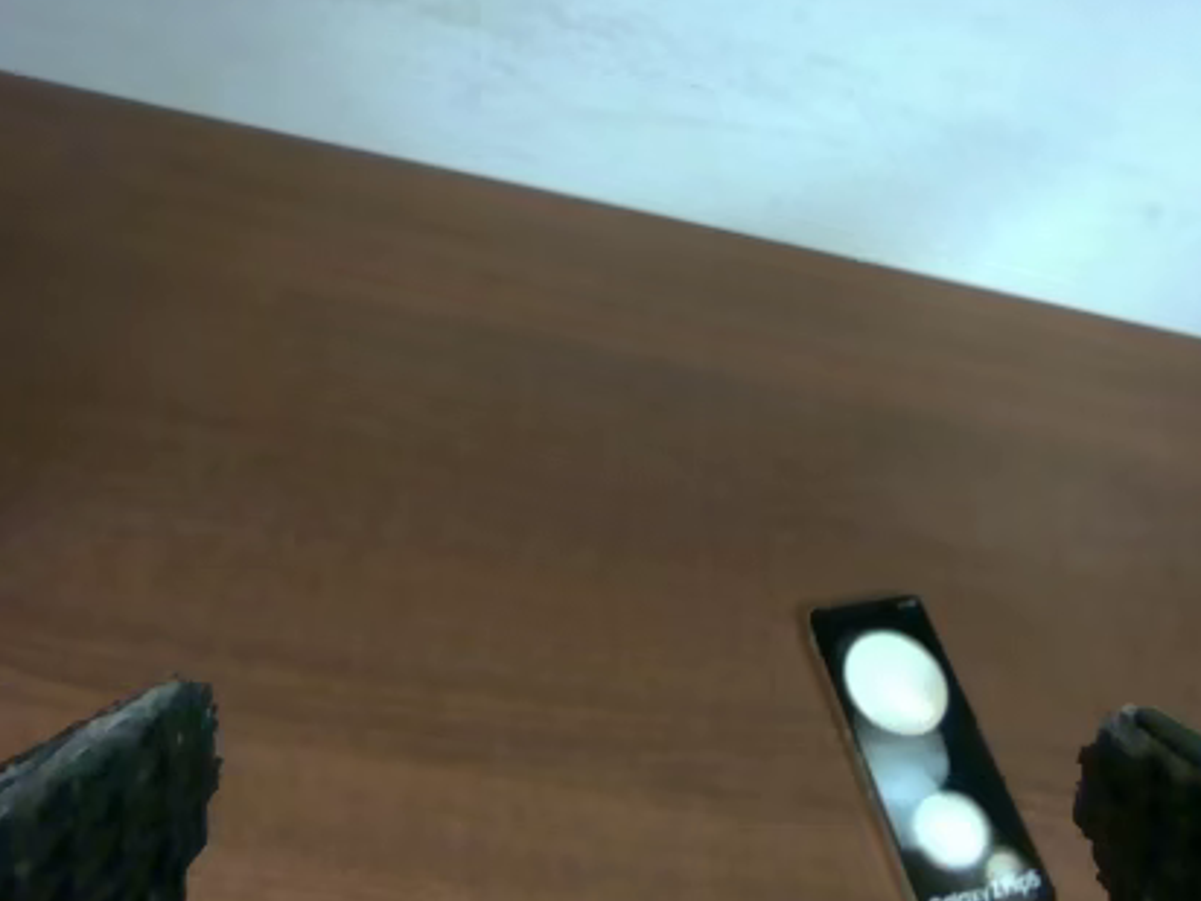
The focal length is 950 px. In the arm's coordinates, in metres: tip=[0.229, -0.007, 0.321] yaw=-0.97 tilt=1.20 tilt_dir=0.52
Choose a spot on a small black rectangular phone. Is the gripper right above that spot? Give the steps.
Small black rectangular phone: at (963, 847)
Where the gripper would land: below the picture
Offset right in the picture ~ 0.214 m
Offset up in the picture ~ 0.108 m
Picture right, in the arm's axes = (cos(yaw), sin(yaw)) = (cos(-0.97), sin(-0.97)) = (0.565, -0.825)
Picture up, in the arm's axes = (-sin(yaw), cos(yaw)) = (0.825, 0.565)
Move = offset right * picture right + offset up * picture up = 0.214 * (0.565, -0.825) + 0.108 * (0.825, 0.565) = (0.210, -0.116) m
Target = tip + move = (0.229, -0.007) + (0.210, -0.116) = (0.439, -0.123) m
Distance to move = sqrt(0.210**2 + (-0.116)**2) = 0.240 m
Lined up (within 0.02 m)? 0.240 >= 0.02, so no
